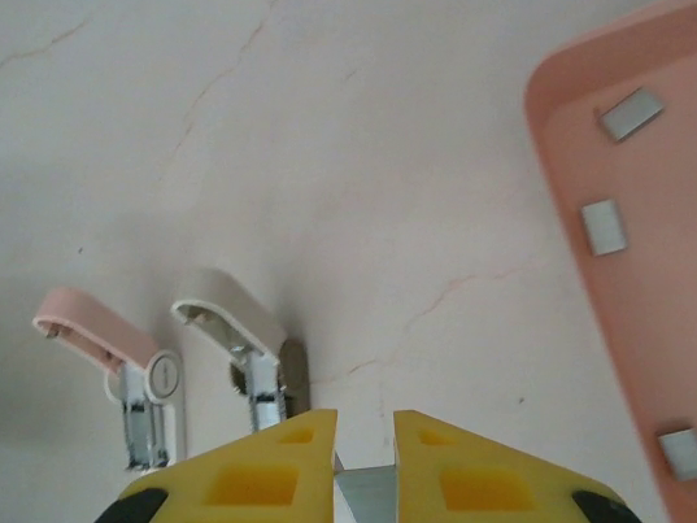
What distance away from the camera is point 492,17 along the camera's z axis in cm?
22.2

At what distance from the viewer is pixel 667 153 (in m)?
0.20

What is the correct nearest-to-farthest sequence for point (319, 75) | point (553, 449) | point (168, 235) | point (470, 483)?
point (470, 483)
point (553, 449)
point (319, 75)
point (168, 235)

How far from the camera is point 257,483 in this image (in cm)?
7.2

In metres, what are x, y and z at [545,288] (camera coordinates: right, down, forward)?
(0.082, 0.011, 0.209)

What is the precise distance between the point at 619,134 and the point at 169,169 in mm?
220

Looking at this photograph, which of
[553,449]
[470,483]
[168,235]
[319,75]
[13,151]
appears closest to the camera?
[470,483]

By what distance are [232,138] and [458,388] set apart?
167mm

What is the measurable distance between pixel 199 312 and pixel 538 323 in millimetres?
135

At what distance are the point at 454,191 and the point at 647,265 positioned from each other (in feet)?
0.27

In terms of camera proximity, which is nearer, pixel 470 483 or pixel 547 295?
pixel 470 483

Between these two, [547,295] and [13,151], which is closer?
[547,295]

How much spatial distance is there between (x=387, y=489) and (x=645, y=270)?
0.495ft

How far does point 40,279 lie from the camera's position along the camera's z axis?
0.31m

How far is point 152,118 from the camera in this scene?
0.28 m

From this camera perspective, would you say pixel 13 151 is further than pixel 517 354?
Yes

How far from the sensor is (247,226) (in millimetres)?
259

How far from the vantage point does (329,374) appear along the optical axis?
240 millimetres

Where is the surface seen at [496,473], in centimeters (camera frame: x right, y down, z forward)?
(2.0, 2.9, 7.0)

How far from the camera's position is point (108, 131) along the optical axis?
0.29 metres

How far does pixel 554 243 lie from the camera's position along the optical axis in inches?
8.20

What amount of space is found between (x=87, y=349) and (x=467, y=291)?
6.84 inches

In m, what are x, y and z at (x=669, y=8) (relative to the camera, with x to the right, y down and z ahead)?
(0.107, -0.084, 0.164)
